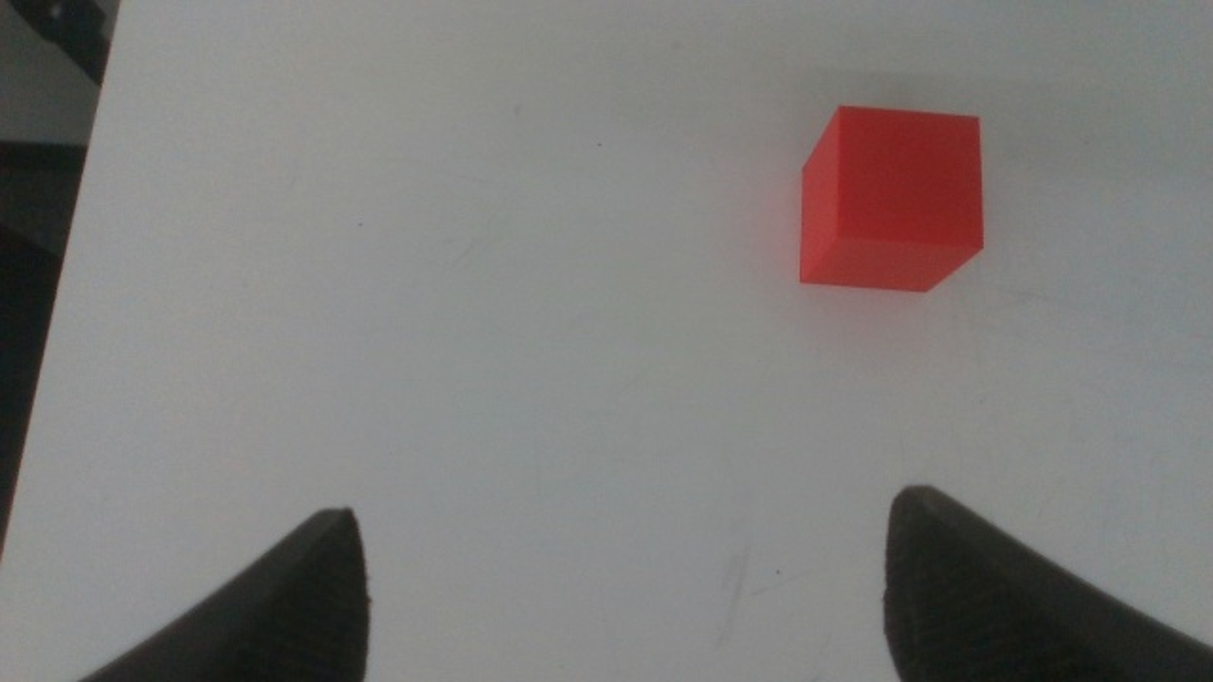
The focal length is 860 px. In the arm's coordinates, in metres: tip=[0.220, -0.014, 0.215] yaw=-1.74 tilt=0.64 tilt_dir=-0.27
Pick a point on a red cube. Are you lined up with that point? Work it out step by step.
Red cube: at (891, 215)
Going straight down, the gripper lands at: (584, 573)
Gap right in the image ≈ 0.103 m
Gap up in the image ≈ 0.114 m
Image right, in the arm's axes = (cos(yaw), sin(yaw)) = (cos(-1.74), sin(-1.74)) = (-0.168, -0.986)
Image up, in the arm's axes = (-sin(yaw), cos(yaw)) = (0.986, -0.168)
Move = gap right × image right + gap up × image up = 0.103 × (-0.168, -0.986) + 0.114 × (0.986, -0.168) = (0.095, -0.121) m
Goal = tip + move = (0.220, -0.014) + (0.095, -0.121) = (0.315, -0.135) m
Length of the move = √(0.095² + (-0.121)²) = 0.154 m
Lined up (within 0.02 m)? 0.154 ≥ 0.02, so no
